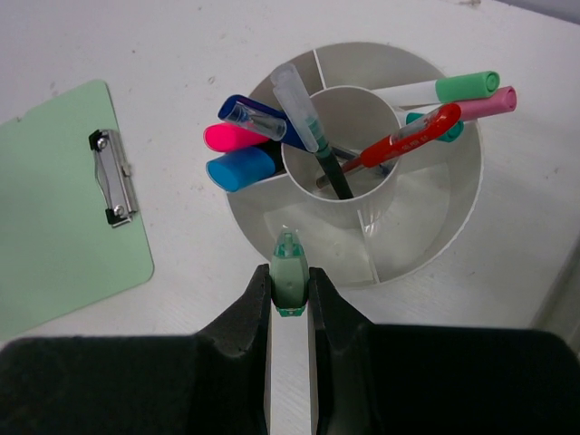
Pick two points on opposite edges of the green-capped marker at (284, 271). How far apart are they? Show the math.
Physical span ≈ 1.3 cm
Edges: (270, 273), (308, 269)
Span in pixels = √((308 − 270)² + (273 − 269)²) = 38 px
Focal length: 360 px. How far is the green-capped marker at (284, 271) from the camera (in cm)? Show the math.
Depth = focal length × physical span ÷ span in pixels = 360 × 1.3 ÷ 38 = 12.3 cm
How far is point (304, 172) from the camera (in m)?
0.202
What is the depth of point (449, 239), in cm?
18.9
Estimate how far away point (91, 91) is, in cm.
36.4
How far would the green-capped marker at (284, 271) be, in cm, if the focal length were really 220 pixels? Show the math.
Depth = focal length × physical span ÷ span in pixels = 220 × 1.3 ÷ 38 = 7.5 cm
